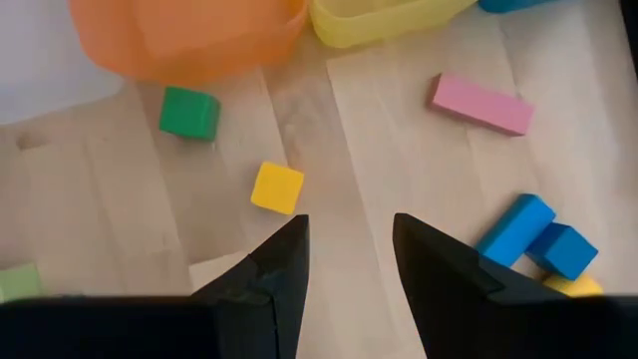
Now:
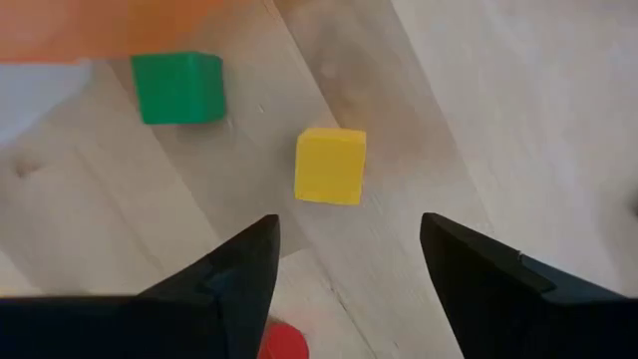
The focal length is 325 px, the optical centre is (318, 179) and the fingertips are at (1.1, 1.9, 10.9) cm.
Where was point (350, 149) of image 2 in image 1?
[294, 178]
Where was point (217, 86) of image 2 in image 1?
[215, 120]
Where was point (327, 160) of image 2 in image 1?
[278, 179]
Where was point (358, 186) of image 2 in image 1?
[293, 203]
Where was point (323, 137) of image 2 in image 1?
[278, 167]
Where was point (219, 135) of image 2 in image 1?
[203, 152]
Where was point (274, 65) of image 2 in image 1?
[256, 117]
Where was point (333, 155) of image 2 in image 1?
[283, 177]
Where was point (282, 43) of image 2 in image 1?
[264, 105]
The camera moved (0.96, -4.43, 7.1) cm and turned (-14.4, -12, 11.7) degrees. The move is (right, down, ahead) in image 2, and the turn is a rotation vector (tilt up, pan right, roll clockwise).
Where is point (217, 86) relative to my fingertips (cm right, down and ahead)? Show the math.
In image 1: (215, 120)
Lens distortion: small
Without the rotation = (215, 120) rotated by (14.4, 12, -11.7) degrees = (263, 52)
Parallax in x = 263 − 217 = 46 px
Pixels from centre = 263 − 318 = -55 px
Depth = (focal length × move right − pixels from centre × move ahead) ÷ parallax = (325 × 0.96 − (-55) × 7.1) ÷ 46 = (312 − (-390.5)) ÷ 46 = 702.5 ÷ 46 = 15.3 cm
Right of the camera = (x − centre x) × depth ÷ focal length = (217 − 318) × 15.3 ÷ 325 = -4.8 cm
Down from the camera = (y − centre y) × depth ÷ focal length = (86 − 179) × 15.3 ÷ 325 = -4.4 cm
From the fingertips = (right, down, depth) − fingertips = (-4.8, -4.4, 15.3) − (1.1, 1.9, 10.9) = (-5.9, -6.3, 4.4) cm
Between the fingers? no
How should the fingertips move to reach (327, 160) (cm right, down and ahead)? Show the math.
In image 1: (278, 179)
Lens distortion: small
Without the rotation = (278, 179) rotated by (14.4, 12, -11.7) degrees = (338, 97)
Parallax in y = 97 − 160 = -63 px
Pixels from centre = 97 − 179 = -82 px
Depth = (focal length × move down − pixels from centre × move ahead) ÷ parallax = (325 × (-4.43) − (-82) × 7.1) ÷ (-63) = (-1439.75 − (-582.2)) ÷ (-63) = -857.55 ÷ (-63) = 13.6 cm
Right of the camera = (x − centre x) × depth ÷ focal length = (327 − 318) × 13.6 ÷ 325 = 0.4 cm
Down from the camera = (y − centre y) × depth ÷ focal length = (160 − 179) × 13.6 ÷ 325 = -0.8 cm
From the fingertips = (right, down, depth) − fingertips = (0.4, -0.8, 13.6) − (1.1, 1.9, 10.9) = (-0.7, -2.7, 2.7) cm
Between the fingers? no
